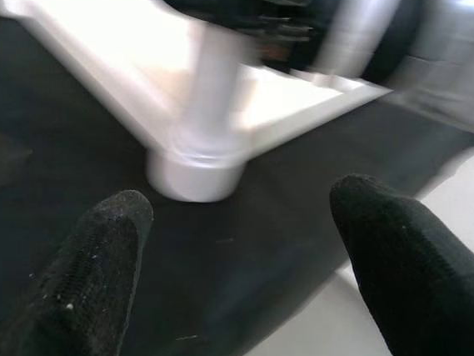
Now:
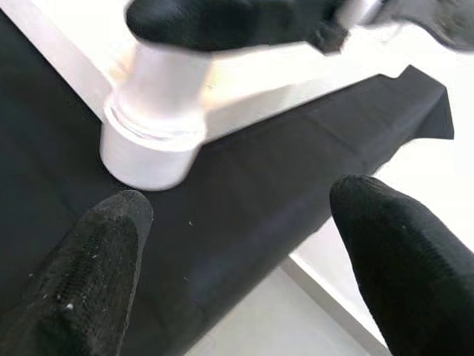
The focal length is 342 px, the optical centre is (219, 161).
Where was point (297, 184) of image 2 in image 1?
hidden
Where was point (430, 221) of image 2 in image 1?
on the gripper
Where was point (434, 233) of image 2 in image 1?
on the gripper
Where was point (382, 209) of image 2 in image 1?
on the gripper
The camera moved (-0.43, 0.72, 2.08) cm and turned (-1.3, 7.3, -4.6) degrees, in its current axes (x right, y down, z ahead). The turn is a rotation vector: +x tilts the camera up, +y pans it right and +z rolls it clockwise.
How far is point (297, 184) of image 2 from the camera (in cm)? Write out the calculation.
Match in image 1: hidden, so can't triangulate
Depth by eye ≈ 27.0 cm
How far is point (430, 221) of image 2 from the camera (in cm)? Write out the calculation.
Match in image 1: it moves with the camera, so can't triangulate
Depth by eye ≈ 6.9 cm
